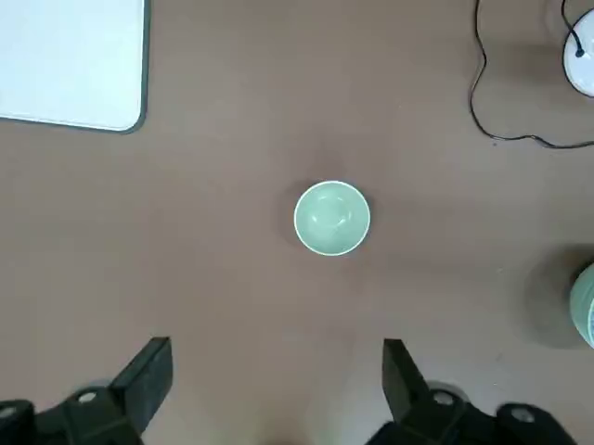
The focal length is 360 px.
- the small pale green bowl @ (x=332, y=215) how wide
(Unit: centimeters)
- 12.1 cm
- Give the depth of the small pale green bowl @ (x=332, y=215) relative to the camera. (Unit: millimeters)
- 610 mm
